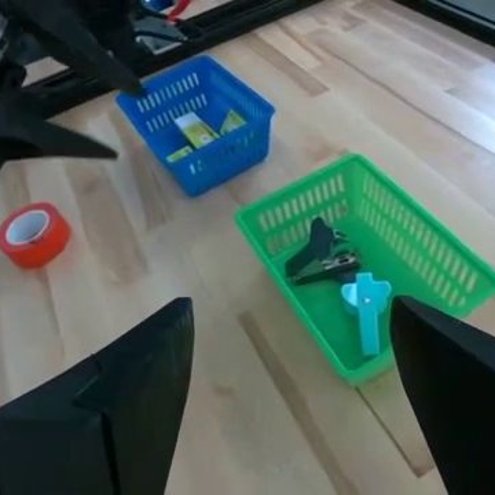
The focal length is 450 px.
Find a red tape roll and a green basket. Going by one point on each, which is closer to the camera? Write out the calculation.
Red tape roll: pixel (35, 228), depth ~ 42.9 cm
Green basket: pixel (417, 256), depth ~ 32.5 cm
Comparison: 32.5 < 42.9
Closer to the camera: green basket
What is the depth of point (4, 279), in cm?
41.2
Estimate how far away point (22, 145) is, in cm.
21.1
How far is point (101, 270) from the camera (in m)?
0.399
